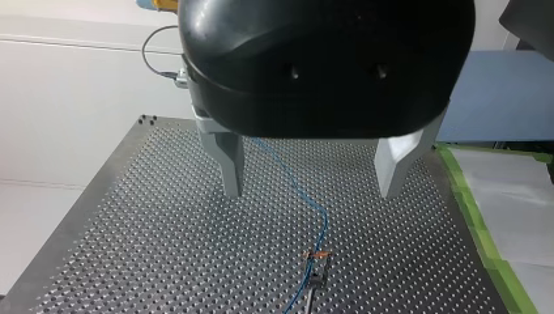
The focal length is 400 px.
1. What's the range from the camera to the small clip at column 318, row 257? Write numbers in words.
Fifty centimetres.
2. What's the depth to point column 114, row 43? Write numbers in words.
One hundred forty-seven centimetres.
3. Say the depth of point column 1, row 169. Write numbers in words.
One hundred eighty-one centimetres.
4. Check: point column 518, row 149 nearer than 60 centimetres to camera? Reply YES or NO.
NO.
5. In this image, which is closer: point column 16, row 100 or point column 160, row 151?
Point column 160, row 151.
6. I want to know how far the small clip at column 318, row 257 is from point column 160, row 151. Write numbers in words.
Sixty centimetres.
